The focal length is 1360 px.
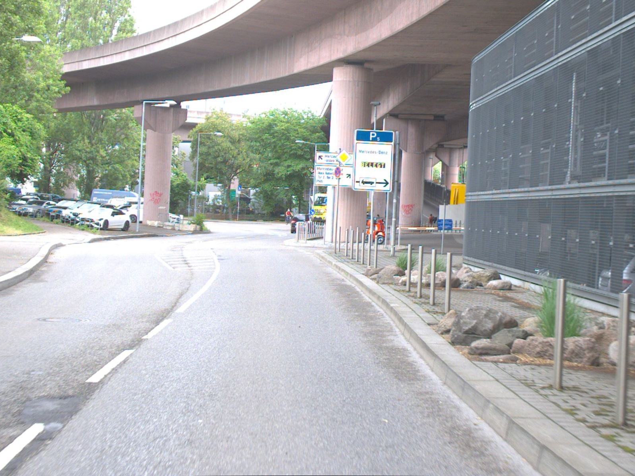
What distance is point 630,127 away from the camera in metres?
21.9

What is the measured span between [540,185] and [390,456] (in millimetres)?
21281

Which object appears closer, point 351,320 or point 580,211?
point 351,320

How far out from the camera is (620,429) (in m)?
9.21

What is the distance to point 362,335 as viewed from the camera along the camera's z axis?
17938 mm

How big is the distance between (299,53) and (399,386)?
65.5m

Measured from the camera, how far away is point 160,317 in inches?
785

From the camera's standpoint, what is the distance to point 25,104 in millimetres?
72689

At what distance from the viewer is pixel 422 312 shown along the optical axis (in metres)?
20.0

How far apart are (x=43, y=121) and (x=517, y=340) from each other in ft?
202

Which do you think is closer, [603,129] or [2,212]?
[603,129]

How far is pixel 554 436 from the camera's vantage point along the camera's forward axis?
8955 millimetres

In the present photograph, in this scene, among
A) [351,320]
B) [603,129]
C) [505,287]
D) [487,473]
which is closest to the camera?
[487,473]

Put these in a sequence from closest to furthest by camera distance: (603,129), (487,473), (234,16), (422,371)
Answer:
(487,473) → (422,371) → (603,129) → (234,16)

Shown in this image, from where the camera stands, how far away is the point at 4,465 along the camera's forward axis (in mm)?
8278

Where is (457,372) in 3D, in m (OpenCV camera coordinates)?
(1.31, 1.25, 12.69)

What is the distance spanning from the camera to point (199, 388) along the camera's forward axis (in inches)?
475

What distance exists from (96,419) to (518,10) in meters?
39.2

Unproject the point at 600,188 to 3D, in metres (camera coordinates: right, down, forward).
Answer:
(4.96, -0.86, 23.87)

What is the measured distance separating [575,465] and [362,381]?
17.2 feet

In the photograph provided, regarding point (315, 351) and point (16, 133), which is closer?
point (315, 351)

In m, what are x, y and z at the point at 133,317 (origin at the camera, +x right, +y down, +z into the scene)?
(-2.69, 1.16, 19.87)

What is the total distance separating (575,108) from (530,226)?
4932 mm
